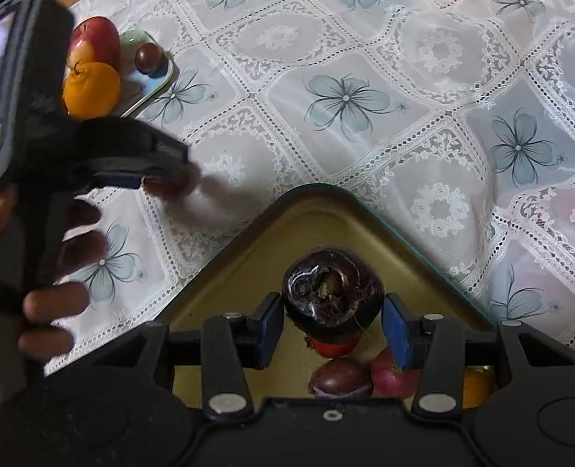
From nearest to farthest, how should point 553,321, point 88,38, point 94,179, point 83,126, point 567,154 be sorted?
1. point 83,126
2. point 94,179
3. point 553,321
4. point 567,154
5. point 88,38

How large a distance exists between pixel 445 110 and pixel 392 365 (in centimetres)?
22.0

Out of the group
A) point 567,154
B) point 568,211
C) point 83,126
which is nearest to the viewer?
point 83,126

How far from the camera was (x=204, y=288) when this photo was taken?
0.260 m

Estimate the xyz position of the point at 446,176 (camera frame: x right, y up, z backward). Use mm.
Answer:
(129, 46, -272)

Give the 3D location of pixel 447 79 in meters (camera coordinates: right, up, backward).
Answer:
(0.155, 0.152, -0.308)

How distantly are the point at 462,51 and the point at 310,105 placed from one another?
0.521 feet

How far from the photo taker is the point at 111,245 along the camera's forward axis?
0.301 meters

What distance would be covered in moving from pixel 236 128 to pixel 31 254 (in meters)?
0.226

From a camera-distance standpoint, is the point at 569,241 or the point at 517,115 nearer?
the point at 569,241

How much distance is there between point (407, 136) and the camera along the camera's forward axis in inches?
11.22

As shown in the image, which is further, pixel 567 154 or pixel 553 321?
pixel 567 154

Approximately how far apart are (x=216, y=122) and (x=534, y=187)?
0.303 metres

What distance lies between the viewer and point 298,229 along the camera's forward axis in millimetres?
271

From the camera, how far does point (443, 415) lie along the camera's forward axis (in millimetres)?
53

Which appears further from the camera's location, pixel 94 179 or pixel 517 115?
pixel 517 115

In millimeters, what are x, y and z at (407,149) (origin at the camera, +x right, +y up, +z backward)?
(99, 70, -282)

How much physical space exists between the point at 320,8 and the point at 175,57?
0.178 metres

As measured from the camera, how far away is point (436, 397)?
0.192 feet

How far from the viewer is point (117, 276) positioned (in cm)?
29.0

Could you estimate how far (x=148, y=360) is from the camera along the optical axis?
2.86 inches

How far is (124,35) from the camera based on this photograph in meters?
0.397

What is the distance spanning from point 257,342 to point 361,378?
146mm
